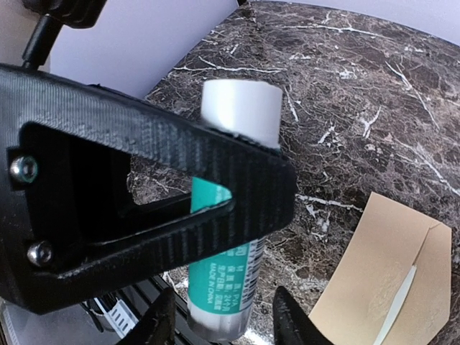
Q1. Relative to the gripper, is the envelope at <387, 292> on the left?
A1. no

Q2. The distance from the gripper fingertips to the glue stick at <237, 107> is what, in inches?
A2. 3.0 in

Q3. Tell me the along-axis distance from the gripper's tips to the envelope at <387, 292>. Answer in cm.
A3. 7.6 cm

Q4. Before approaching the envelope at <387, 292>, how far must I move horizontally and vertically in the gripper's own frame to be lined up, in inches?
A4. right: 7.4 in and down: 5.2 in

